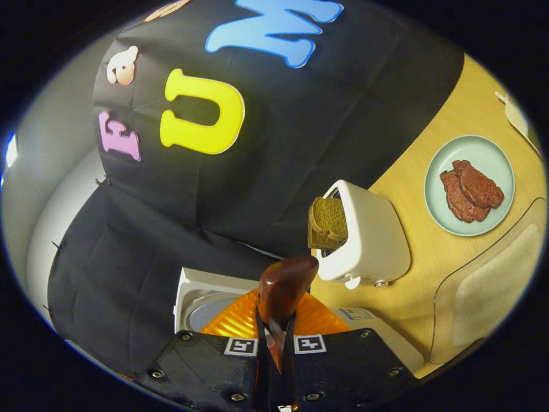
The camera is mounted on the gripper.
The wooden spoon at pixel (286, 286) has a depth from the camera of 8.1 centimeters.
A straight line from the white toaster at pixel (372, 240) to the bread slice at pixel (327, 222) would be 9.1 centimeters long.
Pixel (225, 84) appears at a camera distance of 36.1 centimeters.
The distance separating the wooden spoon at pixel (286, 286) and pixel (203, 116) is roughly 53.6 centimeters.
